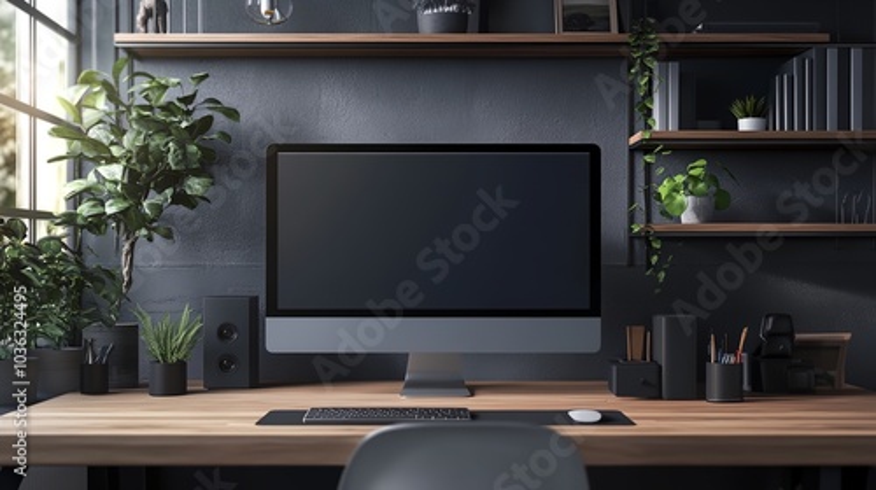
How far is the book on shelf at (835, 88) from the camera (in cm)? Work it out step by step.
Endpoints: (836, 46), (836, 130)
Physical span ≈ 22.6 cm
Span in pixels = 130 - 46 = 84 px
Focal length ≈ 970 px
Depth = focal length · physical span / span in pixels = 970 · 22.6 / 84 = 261.0 cm
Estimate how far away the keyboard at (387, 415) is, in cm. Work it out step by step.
Endpoints: (303, 415), (472, 415)
Physical span ≈ 36.3 cm
Span in pixels = 472 - 303 = 169 px
Depth = focal length · physical span / span in pixels = 970 · 36.3 / 169 = 208.3 cm
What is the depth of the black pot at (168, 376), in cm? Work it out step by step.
Endpoints: (149, 378), (187, 378)
Physical span ≈ 9.7 cm
Span in pixels = 187 - 149 = 38 px
Depth = focal length · physical span / span in pixels = 970 · 9.7 / 38 = 247.6 cm
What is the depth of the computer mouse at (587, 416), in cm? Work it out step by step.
Endpoints: (568, 416), (602, 416)
Physical span ≈ 7.2 cm
Span in pixels = 602 - 568 = 34 px
Depth = focal length · physical span / span in pixels = 970 · 7.2 / 34 = 205.4 cm
